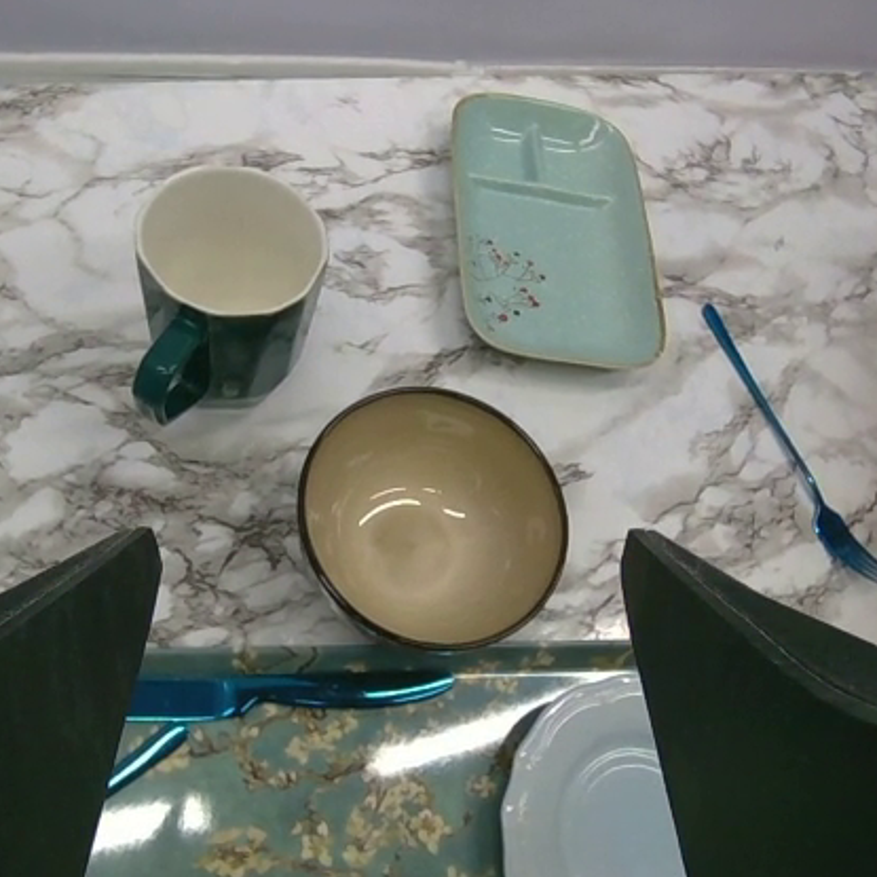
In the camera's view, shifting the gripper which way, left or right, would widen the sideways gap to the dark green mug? right
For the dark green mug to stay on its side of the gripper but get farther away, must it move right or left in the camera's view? left
